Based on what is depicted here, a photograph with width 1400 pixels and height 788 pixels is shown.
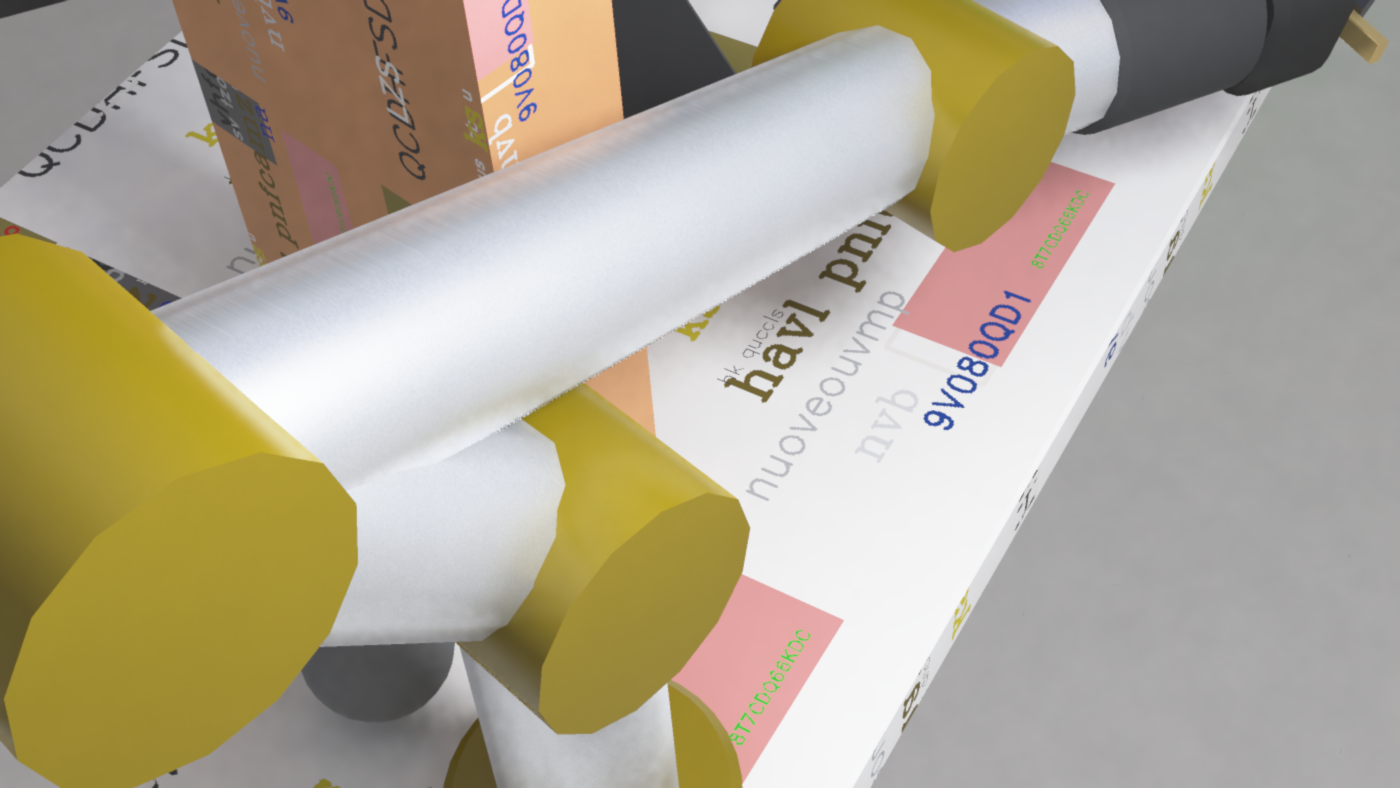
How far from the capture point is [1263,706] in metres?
1.533

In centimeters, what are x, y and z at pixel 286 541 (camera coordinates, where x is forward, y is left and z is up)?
(35.5, 8.0, -2.9)

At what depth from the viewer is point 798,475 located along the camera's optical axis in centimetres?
74.4

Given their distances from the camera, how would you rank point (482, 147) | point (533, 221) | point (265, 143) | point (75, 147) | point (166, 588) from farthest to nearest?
point (75, 147)
point (265, 143)
point (482, 147)
point (533, 221)
point (166, 588)

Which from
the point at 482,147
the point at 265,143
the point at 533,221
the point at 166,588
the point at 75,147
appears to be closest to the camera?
the point at 166,588

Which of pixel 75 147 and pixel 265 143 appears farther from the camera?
pixel 75 147

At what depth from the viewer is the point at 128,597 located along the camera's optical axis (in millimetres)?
330

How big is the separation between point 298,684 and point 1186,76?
1.308ft

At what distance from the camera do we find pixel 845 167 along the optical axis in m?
0.552

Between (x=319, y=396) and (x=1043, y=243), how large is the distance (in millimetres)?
501

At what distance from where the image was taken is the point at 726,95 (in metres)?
0.537

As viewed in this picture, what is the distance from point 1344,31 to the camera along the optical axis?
70.7 cm

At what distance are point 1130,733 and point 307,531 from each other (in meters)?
1.268

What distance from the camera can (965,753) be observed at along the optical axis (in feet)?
4.978

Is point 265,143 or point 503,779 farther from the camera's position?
point 265,143

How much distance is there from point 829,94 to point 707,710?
21.9cm

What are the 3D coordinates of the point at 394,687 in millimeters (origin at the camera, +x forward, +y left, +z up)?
(643, 107, -103)

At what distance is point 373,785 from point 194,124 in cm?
38.7

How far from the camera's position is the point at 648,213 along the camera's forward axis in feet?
1.565

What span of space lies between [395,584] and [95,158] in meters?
0.549

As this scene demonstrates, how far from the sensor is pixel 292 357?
15.05 inches

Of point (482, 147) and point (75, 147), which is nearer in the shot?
point (482, 147)

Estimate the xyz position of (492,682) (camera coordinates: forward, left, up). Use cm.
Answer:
(52.2, 5.9, -8.2)
